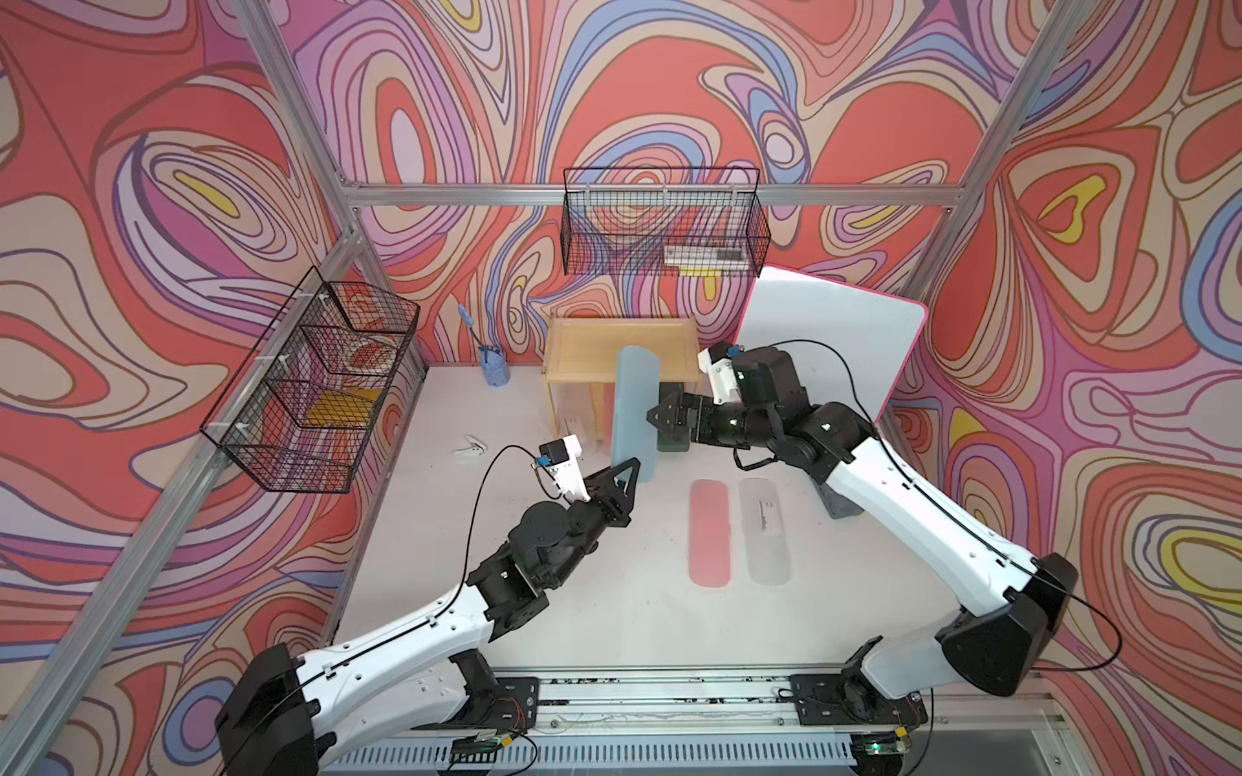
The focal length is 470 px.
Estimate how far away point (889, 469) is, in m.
0.483
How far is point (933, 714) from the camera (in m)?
0.720
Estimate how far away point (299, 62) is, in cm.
75.6
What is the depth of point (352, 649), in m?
0.459
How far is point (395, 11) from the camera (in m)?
0.722
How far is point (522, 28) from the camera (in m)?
0.744
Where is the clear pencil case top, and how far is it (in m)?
(766, 542), 0.924 m
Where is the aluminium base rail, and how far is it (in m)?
(495, 720), 0.728 m
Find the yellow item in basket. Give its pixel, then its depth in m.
(345, 409), 0.732 m
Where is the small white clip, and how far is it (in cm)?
(472, 453), 104.1 cm
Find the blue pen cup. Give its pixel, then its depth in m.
(495, 362), 1.130 m
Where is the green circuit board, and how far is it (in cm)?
(482, 746), 71.4 cm
